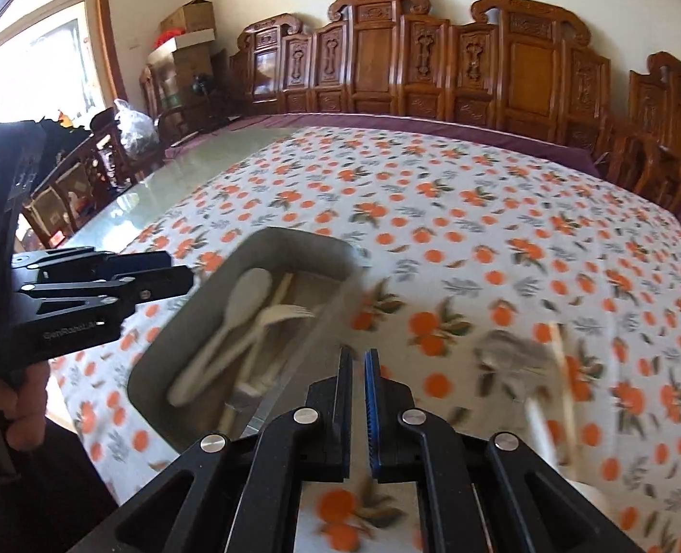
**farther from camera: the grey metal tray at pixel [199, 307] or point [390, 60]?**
Point [390, 60].

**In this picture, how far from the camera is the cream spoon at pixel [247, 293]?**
Roughly 276mm.

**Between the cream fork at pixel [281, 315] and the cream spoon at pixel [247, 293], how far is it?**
Roughly 53mm.

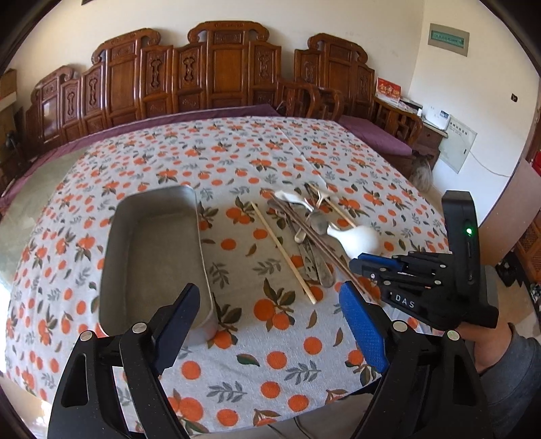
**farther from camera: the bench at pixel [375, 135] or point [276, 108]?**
Point [276, 108].

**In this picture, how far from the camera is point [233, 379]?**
Roughly 165mm.

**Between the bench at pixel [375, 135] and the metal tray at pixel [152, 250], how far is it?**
Roughly 1237mm.

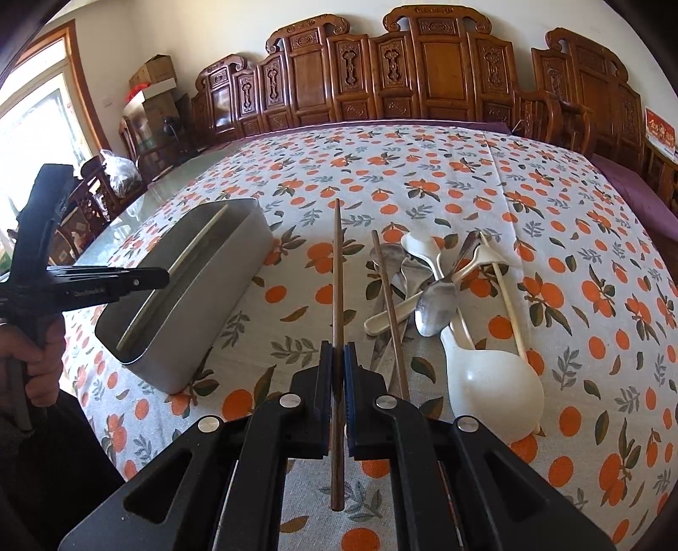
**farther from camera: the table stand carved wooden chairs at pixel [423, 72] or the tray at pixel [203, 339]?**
The table stand carved wooden chairs.

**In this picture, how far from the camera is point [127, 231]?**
Roughly 489mm.

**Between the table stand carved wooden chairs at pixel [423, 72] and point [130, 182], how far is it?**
Roughly 1951mm.

